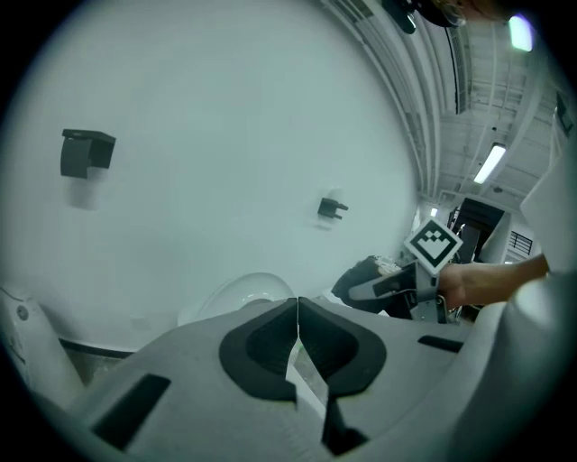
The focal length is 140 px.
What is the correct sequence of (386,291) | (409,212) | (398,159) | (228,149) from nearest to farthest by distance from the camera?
(386,291)
(228,149)
(398,159)
(409,212)

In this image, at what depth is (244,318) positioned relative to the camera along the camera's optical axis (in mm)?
75

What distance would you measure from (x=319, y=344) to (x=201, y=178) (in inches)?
21.63

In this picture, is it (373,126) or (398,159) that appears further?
(398,159)

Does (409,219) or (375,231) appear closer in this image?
(375,231)

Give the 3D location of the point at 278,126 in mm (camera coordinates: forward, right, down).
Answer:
(507, -69, -458)

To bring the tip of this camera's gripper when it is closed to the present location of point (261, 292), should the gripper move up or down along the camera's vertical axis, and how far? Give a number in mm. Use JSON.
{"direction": "down", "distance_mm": 101}

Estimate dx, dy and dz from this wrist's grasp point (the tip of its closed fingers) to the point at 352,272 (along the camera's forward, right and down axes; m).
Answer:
(0.123, 0.098, 0.020)

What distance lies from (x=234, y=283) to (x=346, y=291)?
0.243m

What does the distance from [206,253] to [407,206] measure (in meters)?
3.282

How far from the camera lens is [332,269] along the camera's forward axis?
1150 millimetres

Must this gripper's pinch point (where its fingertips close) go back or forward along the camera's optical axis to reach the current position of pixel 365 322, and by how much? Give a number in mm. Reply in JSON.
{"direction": "back", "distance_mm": 45}

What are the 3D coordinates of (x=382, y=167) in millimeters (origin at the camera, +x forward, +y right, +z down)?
(1196, 921, -669)

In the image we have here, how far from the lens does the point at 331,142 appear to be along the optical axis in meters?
0.708

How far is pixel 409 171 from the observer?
1.915 m

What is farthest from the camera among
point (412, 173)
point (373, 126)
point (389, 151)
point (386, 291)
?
point (412, 173)

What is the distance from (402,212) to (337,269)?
2.036 metres

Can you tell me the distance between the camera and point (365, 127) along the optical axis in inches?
33.68

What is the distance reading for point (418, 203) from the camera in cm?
339.4

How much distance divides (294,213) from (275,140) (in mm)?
364

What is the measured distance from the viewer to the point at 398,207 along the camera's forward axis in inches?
74.59

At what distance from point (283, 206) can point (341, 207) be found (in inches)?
14.58

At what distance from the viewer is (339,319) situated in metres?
0.071

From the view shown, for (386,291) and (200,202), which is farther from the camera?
(200,202)

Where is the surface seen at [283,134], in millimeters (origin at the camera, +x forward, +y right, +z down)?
(535, -46, -433)

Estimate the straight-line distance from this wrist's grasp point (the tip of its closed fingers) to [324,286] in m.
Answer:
1.174

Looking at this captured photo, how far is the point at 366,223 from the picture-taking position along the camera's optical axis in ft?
4.234
